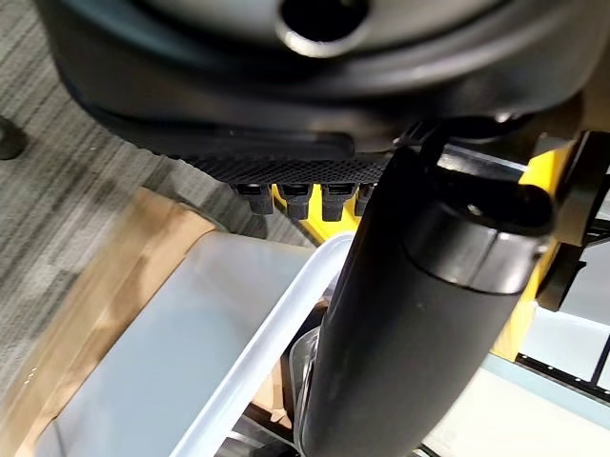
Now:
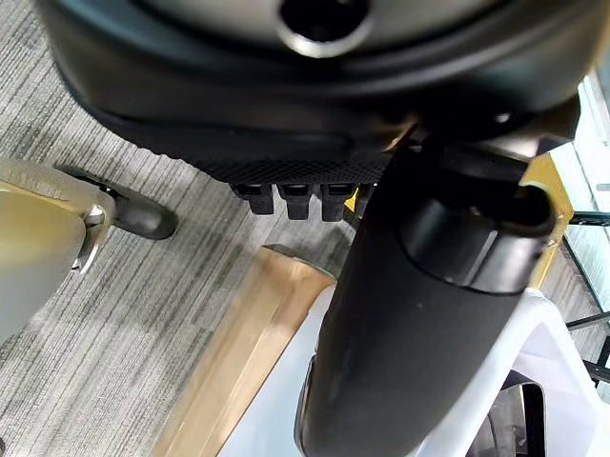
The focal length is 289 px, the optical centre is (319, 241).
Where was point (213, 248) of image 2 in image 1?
[76, 179]
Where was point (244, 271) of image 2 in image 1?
[118, 211]
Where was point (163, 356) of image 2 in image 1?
[12, 298]
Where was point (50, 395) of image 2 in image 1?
out of view
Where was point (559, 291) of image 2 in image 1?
hidden
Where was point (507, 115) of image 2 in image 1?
on the gripper
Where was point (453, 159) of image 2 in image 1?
on the gripper
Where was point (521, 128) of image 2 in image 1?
on the gripper
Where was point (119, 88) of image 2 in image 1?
on the gripper
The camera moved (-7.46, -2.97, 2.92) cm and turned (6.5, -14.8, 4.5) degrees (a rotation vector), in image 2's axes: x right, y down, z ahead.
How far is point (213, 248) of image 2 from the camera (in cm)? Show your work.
Same point in image 1: (76, 179)
Lens distortion: small
Corrected for the turn = (76, 179) rotated by (-6.5, 14.8, -4.5) degrees = (183, 233)
Parallax in x = 183 - 213 = -30 px
Pixels from centre = 183 - 319 = -136 px
Depth = (focal length * move right - pixels from centre * move ahead) / parallax = (289 * (-7.46) - (-136) * 2.92) / (-30) = (-2155.94 - (-397.12)) / (-30) = -1758.82 / (-30) = 58.6 cm
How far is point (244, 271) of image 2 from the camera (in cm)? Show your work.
Same point in image 1: (118, 211)
Lens distortion: small
Corrected for the turn = (118, 211) rotated by (-6.5, 14.8, -4.5) degrees = (214, 257)
Parallax in x = 214 - 244 = -30 px
Pixels from centre = 214 - 319 = -105 px
Depth = (focal length * move right - pixels from centre * move ahead) / parallax = (289 * (-7.46) - (-105) * 2.92) / (-30) = (-2155.94 - (-306.6)) / (-30) = -1849.34 / (-30) = 61.6 cm
